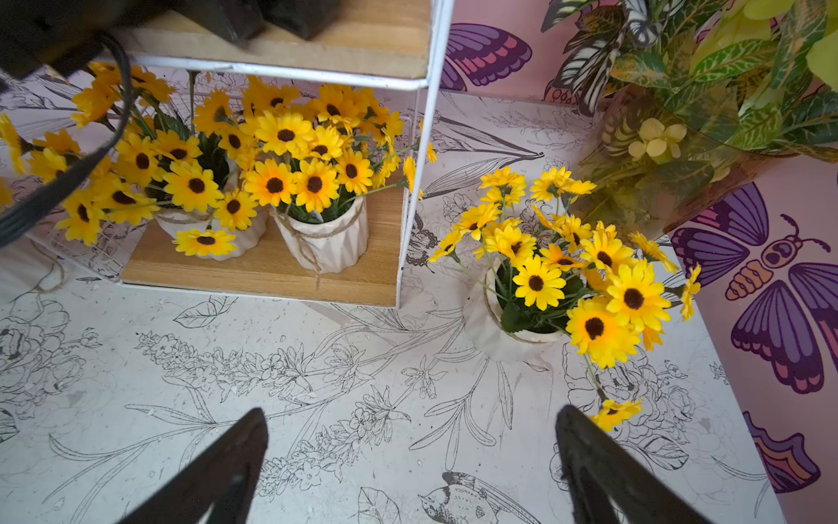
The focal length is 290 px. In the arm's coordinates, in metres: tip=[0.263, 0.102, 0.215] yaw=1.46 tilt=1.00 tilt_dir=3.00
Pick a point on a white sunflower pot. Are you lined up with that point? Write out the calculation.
White sunflower pot: pixel (333, 243)
Going straight down, the gripper lands at: (401, 438)
Error right in the image: about -0.072 m
Error up in the image: about 0.151 m
Image right, in the arm's axes = (cos(yaw), sin(yaw)) = (cos(1.46), sin(1.46)) = (0.111, 0.994)
Image up, in the arm's axes = (-sin(yaw), cos(yaw)) = (-0.994, 0.111)
Move = error right * image right + error up * image up = -0.072 * (0.111, 0.994) + 0.151 * (-0.994, 0.111) = (-0.158, -0.055) m
Goal = tip + move = (0.263, 0.102) + (-0.158, -0.055) = (0.105, 0.047) m
Distance to move = sqrt((-0.158)^2 + (-0.055)^2) = 0.167 m
Lined up (within 0.02 m)? 0.167 >= 0.02, so no
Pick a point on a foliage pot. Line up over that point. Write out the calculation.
Foliage pot: pixel (650, 193)
Going straight down, the gripper lands at: (401, 438)
Error right in the image: about 0.266 m
Error up in the image: about 0.220 m
Image right, in the arm's axes = (cos(yaw), sin(yaw)) = (cos(1.46), sin(1.46)) = (0.111, 0.994)
Image up, in the arm's axes = (-sin(yaw), cos(yaw)) = (-0.994, 0.111)
Move = error right * image right + error up * image up = 0.266 * (0.111, 0.994) + 0.220 * (-0.994, 0.111) = (-0.189, 0.289) m
Goal = tip + move = (0.263, 0.102) + (-0.189, 0.289) = (0.074, 0.391) m
Distance to move = sqrt((-0.189)^2 + 0.289^2) = 0.345 m
Lined up before the move (within 0.02 m)? 0.345 >= 0.02, so no
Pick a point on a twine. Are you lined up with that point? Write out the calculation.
Twine: pixel (301, 237)
Going straight down, the gripper lands at: (401, 438)
Error right in the image: about -0.099 m
Error up in the image: about 0.149 m
Image right, in the arm's axes = (cos(yaw), sin(yaw)) = (cos(1.46), sin(1.46)) = (0.111, 0.994)
Image up, in the arm's axes = (-sin(yaw), cos(yaw)) = (-0.994, 0.111)
Move = error right * image right + error up * image up = -0.099 * (0.111, 0.994) + 0.149 * (-0.994, 0.111) = (-0.159, -0.082) m
Goal = tip + move = (0.263, 0.102) + (-0.159, -0.082) = (0.104, 0.020) m
Distance to move = sqrt((-0.159)^2 + (-0.082)^2) = 0.179 m
Lined up (within 0.02 m)? 0.179 >= 0.02, so no
